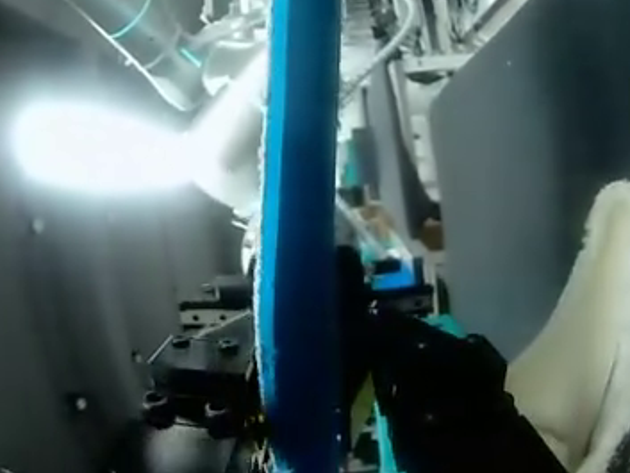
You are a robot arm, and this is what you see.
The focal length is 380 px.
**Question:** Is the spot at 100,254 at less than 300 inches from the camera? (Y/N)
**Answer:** Y

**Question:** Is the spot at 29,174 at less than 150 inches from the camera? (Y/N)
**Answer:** Y

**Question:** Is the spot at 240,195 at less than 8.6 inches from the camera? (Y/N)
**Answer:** N

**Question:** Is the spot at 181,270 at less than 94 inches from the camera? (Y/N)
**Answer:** N

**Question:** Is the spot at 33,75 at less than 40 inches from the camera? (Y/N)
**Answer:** N

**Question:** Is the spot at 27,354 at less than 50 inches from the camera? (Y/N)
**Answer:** N

